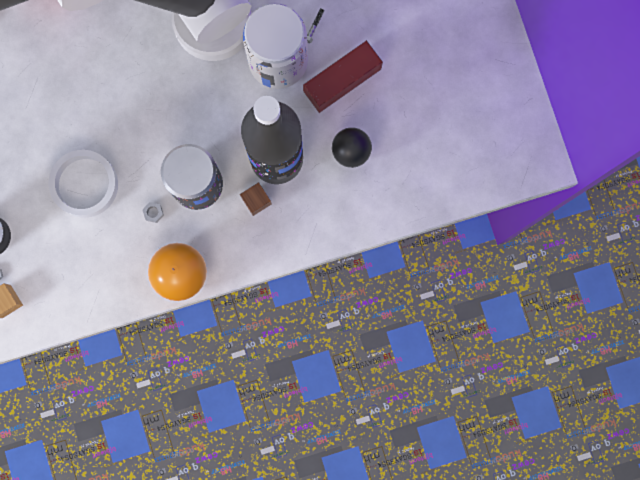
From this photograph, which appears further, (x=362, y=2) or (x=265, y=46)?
(x=362, y=2)

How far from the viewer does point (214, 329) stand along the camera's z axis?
2219mm

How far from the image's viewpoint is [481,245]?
2.240 m

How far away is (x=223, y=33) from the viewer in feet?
4.814

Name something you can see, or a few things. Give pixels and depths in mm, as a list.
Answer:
- nut (148, 208): 1514 mm
- cube (255, 199): 1495 mm

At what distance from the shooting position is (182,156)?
142.2 centimetres

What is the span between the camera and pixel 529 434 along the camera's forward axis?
2.196 m

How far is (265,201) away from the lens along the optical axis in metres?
1.494

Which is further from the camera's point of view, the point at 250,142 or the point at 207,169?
the point at 207,169

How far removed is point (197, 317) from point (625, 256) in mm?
900

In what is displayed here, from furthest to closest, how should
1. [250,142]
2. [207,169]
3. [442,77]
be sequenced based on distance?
1. [442,77]
2. [207,169]
3. [250,142]

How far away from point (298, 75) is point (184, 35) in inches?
6.75

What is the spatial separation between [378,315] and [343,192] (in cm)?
73.5

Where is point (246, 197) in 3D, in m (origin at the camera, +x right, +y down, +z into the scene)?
(-0.102, -0.059, 1.495)

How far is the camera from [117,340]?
7.272 ft

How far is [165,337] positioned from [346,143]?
0.885 metres

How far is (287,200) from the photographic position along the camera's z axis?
5.009 feet

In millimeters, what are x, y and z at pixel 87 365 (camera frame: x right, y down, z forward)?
(-479, 259, 2211)
